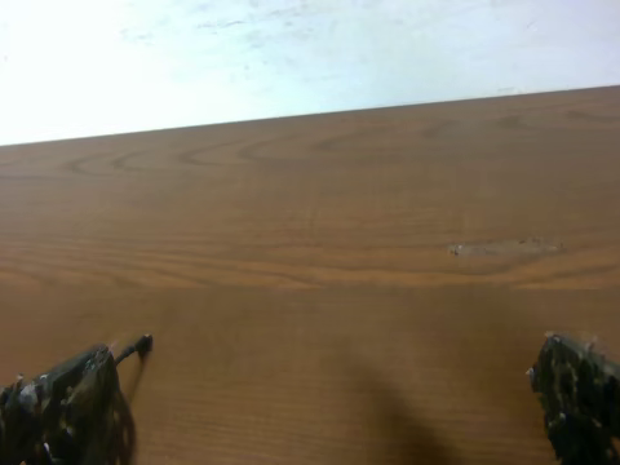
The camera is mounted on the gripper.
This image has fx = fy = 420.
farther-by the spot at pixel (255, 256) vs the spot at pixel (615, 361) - 5.4 inches
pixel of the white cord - no white cord in view
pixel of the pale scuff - (504, 247)
